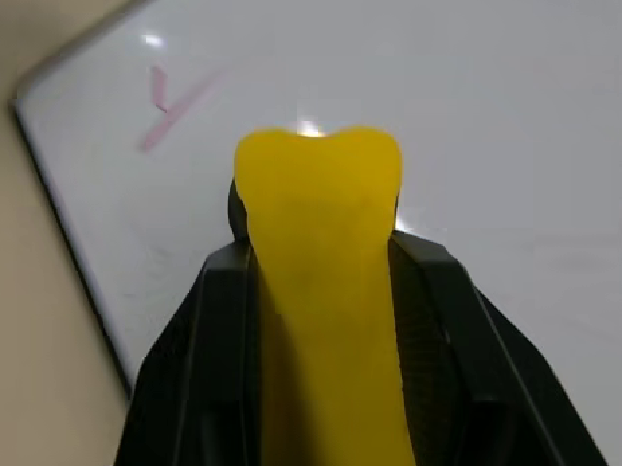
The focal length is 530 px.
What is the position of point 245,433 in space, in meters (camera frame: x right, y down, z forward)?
(-0.008, 0.024, 0.063)

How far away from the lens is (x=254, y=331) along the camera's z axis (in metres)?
0.08

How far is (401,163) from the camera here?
0.11 meters

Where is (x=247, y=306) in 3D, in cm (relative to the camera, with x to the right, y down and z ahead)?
(-0.9, 1.1, 7.6)

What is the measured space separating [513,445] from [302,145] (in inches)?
2.45

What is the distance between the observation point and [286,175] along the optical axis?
10.0cm

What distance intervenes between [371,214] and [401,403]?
0.109 ft

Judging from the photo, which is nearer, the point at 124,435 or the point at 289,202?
the point at 124,435

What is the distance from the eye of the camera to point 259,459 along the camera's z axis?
70 millimetres

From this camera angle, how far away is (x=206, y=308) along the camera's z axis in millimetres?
73

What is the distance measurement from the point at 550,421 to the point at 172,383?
0.04 metres

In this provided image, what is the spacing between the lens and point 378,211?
100 millimetres

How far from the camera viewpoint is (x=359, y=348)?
0.299 feet

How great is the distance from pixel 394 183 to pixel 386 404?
4.1 cm

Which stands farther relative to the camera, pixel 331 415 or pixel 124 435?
pixel 331 415

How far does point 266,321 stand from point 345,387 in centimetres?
1.7

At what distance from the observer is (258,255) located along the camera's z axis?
0.308ft

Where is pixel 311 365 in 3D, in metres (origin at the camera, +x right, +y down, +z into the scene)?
(0.000, 0.022, 0.090)

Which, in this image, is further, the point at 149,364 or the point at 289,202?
the point at 289,202

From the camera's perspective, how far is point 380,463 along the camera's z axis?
8.7 cm

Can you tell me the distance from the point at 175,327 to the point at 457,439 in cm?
3.9
